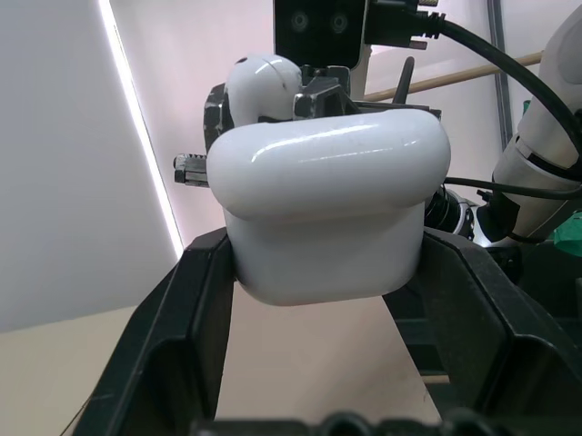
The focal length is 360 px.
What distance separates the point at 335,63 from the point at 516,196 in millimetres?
204

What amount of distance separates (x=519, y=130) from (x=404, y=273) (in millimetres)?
239

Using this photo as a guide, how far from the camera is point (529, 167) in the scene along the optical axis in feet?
0.84

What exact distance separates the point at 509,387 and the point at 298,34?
156 mm

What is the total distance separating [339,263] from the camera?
8.8 cm

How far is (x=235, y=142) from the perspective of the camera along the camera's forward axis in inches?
2.83

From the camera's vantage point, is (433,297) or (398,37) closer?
(433,297)

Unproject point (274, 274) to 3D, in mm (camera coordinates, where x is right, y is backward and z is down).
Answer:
(-4, -89, 13)

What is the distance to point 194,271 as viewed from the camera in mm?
73

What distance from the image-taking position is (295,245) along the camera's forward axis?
8.5cm

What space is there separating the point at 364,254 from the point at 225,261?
34 millimetres

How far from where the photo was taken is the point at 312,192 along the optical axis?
7.1 cm

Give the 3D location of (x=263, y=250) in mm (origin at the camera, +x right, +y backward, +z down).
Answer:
(-6, -85, 7)

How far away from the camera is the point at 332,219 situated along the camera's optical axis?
8.2cm

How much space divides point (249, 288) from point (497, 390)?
58 millimetres

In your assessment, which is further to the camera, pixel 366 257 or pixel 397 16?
pixel 397 16

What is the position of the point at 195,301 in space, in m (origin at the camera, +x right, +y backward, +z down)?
(-0.017, -0.065, 0.015)

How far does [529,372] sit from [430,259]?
0.102ft

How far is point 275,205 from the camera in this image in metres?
0.07

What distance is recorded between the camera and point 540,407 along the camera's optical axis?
61 mm
